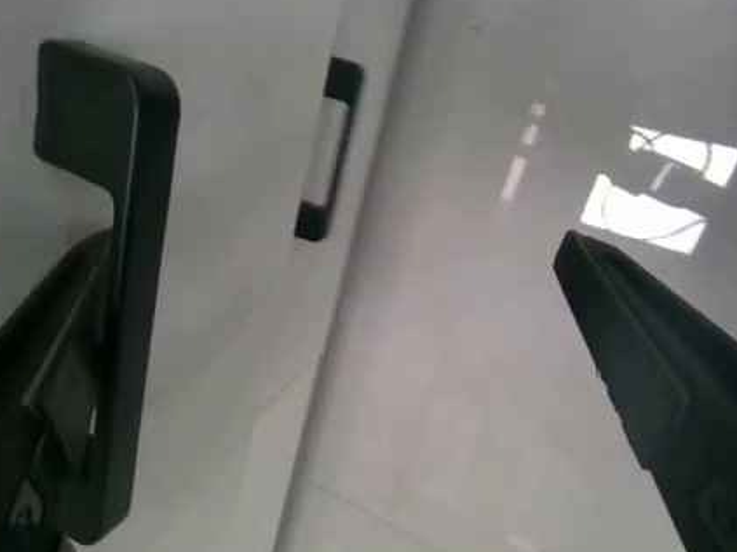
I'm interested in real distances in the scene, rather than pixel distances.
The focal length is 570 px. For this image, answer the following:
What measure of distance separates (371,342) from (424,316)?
61mm

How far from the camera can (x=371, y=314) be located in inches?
21.94

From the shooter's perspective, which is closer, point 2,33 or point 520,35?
point 2,33

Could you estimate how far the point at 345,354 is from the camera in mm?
579

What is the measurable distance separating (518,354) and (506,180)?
0.152 m

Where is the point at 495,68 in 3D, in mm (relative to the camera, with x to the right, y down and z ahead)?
(100, -165, 467)

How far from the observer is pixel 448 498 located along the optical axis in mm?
577

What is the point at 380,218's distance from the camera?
0.530 metres

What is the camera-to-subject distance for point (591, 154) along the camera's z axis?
1.502ft

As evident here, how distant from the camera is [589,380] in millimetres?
501

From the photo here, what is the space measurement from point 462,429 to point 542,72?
32.1cm

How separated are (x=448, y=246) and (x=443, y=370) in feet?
0.387

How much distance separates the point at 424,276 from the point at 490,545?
0.279 metres

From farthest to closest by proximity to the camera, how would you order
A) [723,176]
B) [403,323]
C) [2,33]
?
[403,323], [723,176], [2,33]

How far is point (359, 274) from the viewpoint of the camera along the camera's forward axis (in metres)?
0.551

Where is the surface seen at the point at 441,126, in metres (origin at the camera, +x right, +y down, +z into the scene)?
(0.061, -0.126, 0.492)

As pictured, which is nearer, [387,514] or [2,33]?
[2,33]

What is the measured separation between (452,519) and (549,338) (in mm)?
219

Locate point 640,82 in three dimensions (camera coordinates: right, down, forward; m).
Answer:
(0.196, -0.140, 0.435)

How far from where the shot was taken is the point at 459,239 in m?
0.510

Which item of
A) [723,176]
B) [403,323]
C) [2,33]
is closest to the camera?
[2,33]

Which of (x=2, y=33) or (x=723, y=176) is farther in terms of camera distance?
(x=723, y=176)

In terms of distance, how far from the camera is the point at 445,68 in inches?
18.89
